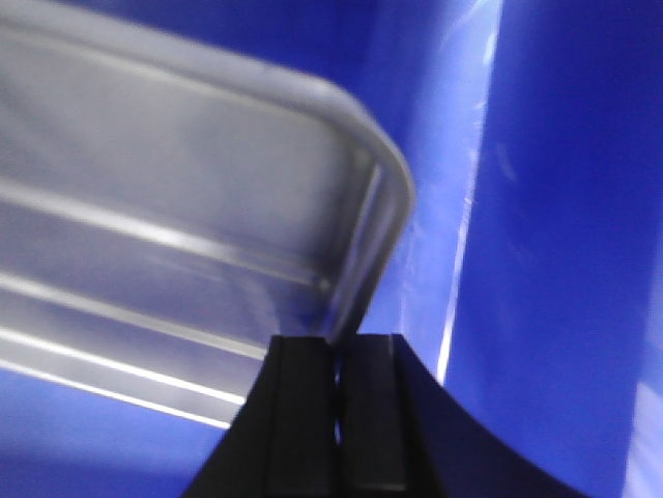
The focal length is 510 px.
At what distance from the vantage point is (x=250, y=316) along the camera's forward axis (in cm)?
15.1

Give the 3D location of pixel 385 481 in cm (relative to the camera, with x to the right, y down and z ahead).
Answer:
(0.8, 3.6, 7.5)

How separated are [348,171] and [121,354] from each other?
0.368 feet

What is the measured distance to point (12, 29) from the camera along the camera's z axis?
10.2 centimetres

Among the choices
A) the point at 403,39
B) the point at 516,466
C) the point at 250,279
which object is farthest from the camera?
the point at 403,39

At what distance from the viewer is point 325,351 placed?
0.341 feet

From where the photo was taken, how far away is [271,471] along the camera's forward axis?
7.2 cm

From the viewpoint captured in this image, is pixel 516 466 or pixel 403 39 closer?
pixel 516 466

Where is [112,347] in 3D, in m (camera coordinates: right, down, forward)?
(-0.072, 0.038, 0.171)

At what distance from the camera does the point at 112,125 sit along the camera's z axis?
115mm

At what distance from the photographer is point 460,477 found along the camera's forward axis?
6.5 cm

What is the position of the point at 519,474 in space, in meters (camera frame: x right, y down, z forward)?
(0.024, 0.031, 0.066)

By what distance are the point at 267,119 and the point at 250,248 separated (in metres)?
0.045

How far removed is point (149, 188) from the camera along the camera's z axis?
13.0cm

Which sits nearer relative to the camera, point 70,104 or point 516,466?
point 516,466

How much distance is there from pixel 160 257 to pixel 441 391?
3.55 inches

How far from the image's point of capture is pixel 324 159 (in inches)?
4.11

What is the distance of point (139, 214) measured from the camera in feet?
0.458

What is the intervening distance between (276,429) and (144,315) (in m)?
0.094

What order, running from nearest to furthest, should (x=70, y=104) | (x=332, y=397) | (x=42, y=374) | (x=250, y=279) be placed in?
(x=332, y=397) < (x=70, y=104) < (x=250, y=279) < (x=42, y=374)

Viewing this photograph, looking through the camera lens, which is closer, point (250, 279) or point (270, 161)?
point (270, 161)

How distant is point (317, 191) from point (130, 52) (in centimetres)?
4.8

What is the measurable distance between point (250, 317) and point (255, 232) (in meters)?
0.032
